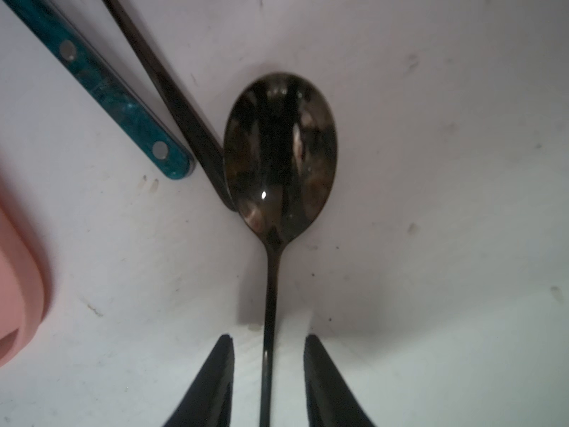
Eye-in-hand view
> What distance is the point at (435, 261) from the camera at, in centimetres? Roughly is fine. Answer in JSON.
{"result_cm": 10}
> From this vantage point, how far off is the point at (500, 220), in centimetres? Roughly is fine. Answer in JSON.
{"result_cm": 9}
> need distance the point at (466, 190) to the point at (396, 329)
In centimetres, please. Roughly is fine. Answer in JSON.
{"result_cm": 6}
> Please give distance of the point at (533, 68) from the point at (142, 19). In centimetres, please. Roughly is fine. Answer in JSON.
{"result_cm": 14}
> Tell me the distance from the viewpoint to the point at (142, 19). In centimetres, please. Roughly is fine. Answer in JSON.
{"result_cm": 8}
